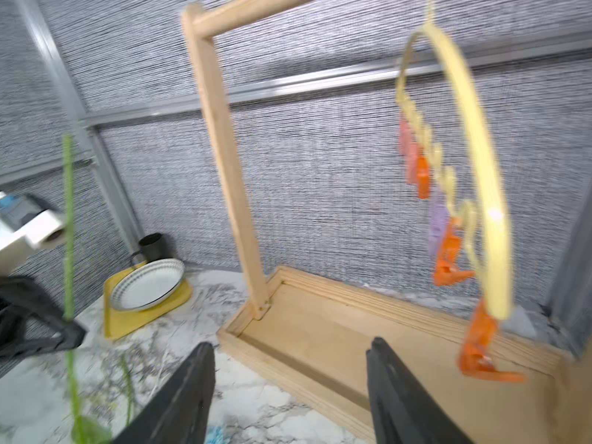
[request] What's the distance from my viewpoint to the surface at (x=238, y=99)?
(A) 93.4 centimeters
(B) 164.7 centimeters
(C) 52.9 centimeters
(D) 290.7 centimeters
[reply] C
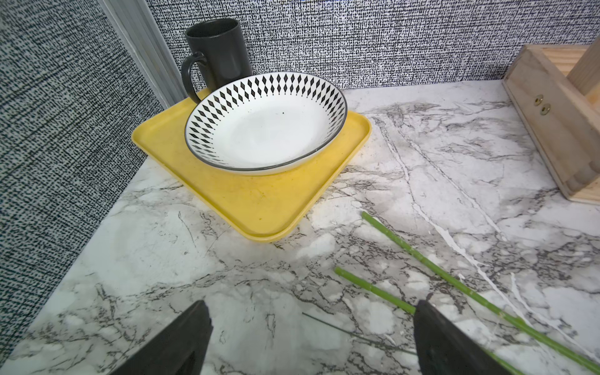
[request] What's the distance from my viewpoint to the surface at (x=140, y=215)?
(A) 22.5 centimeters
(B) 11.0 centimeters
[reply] A
